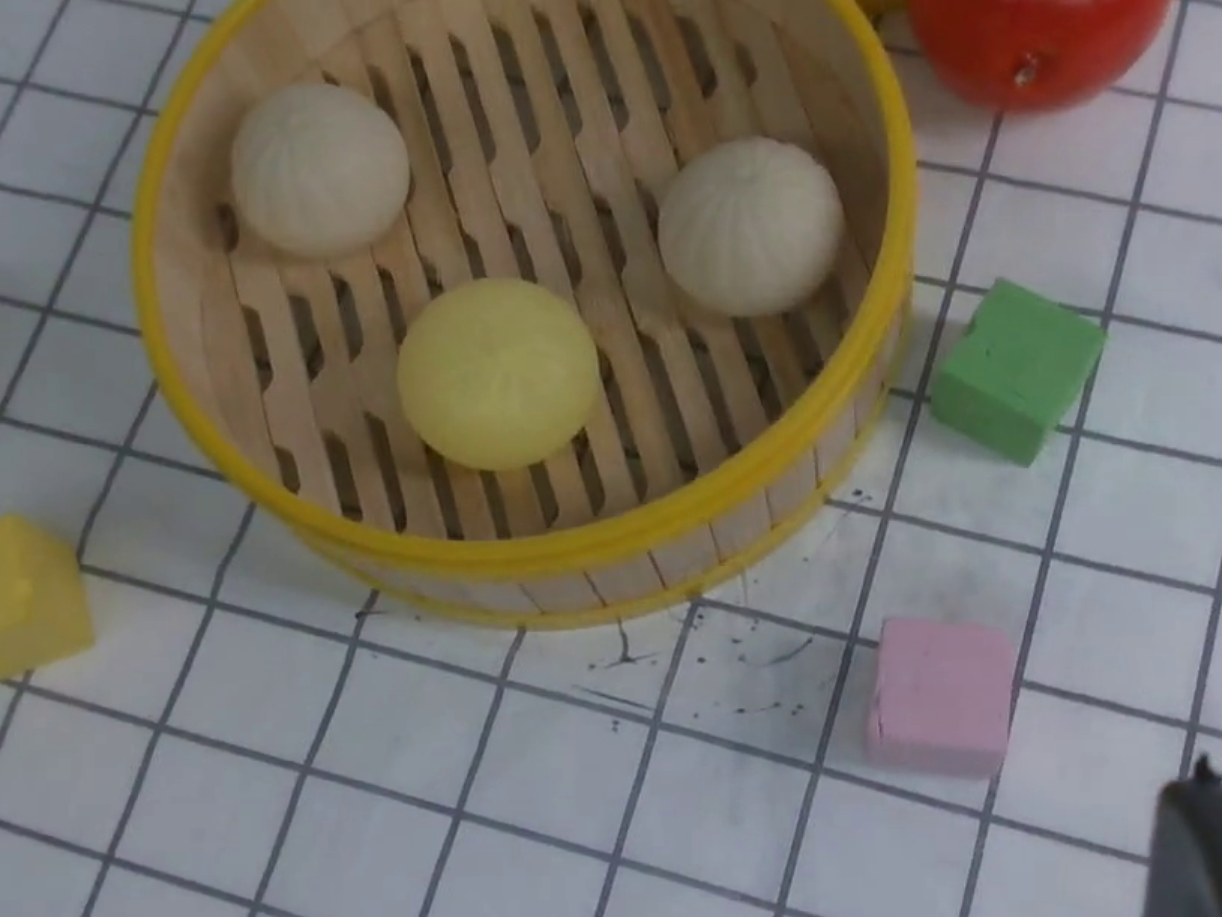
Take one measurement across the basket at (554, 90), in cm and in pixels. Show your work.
Physical size: about 21.5 cm
Edges: (138, 307), (905, 307)
Apparent size = 905 - 138 = 767 px
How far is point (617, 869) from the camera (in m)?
0.39
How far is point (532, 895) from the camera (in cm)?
38.6
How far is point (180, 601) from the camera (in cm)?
42.7
